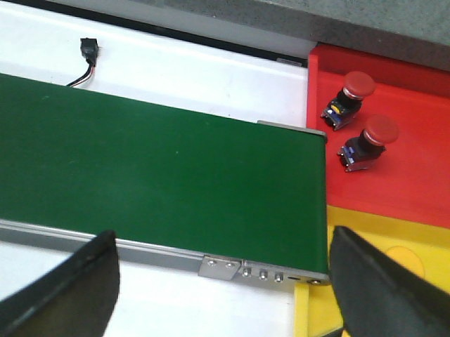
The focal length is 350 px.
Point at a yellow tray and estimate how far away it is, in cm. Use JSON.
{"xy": [419, 246], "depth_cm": 39.7}
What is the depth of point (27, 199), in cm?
29.6
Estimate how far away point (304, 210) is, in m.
0.327
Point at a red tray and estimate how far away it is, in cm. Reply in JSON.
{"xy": [405, 186], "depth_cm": 43.7}
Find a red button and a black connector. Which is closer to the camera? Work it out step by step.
Red button: at (358, 82), depth ≈ 41.0 cm
Black connector: at (89, 47), depth ≈ 46.2 cm
Comparison: 41.0 < 46.2
Closer: red button
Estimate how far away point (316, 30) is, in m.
0.455
